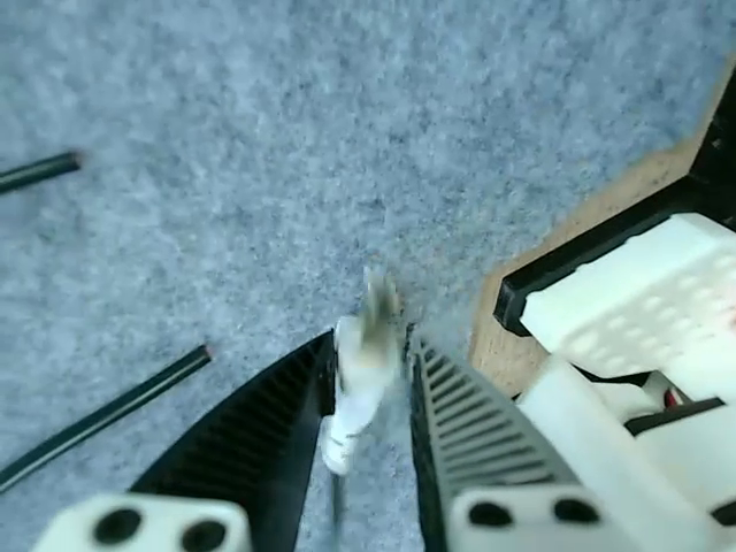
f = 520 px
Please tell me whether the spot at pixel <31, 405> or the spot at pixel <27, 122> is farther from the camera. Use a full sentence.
Of the spot at pixel <31, 405> and the spot at pixel <27, 122>, the more remote from the camera is the spot at pixel <31, 405>.
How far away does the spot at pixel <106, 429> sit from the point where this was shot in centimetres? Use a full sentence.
The distance from the camera to the spot at pixel <106, 429> comes out to 12.7 cm.
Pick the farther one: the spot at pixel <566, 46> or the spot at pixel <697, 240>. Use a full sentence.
Comparing the spot at pixel <566, 46> with the spot at pixel <697, 240>, the object at greater depth is the spot at pixel <697, 240>.
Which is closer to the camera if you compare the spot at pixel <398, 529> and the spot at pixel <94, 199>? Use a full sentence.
Comparing how far the spot at pixel <398, 529> and the spot at pixel <94, 199> are from the camera, the nearer is the spot at pixel <94, 199>.
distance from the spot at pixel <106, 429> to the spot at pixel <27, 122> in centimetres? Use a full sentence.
The vector from the spot at pixel <106, 429> to the spot at pixel <27, 122> has a length of 7.5 cm.
